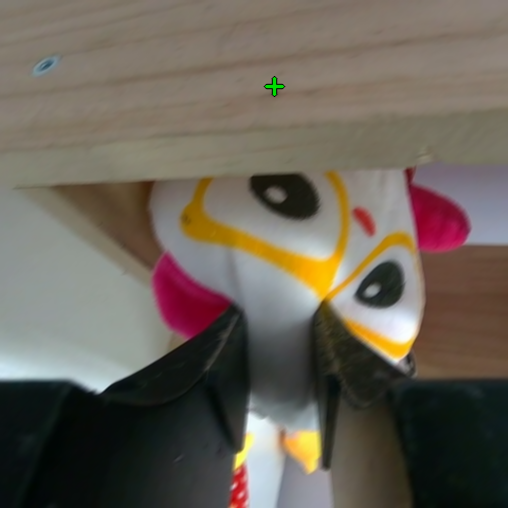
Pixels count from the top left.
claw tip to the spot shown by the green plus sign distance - 83 mm
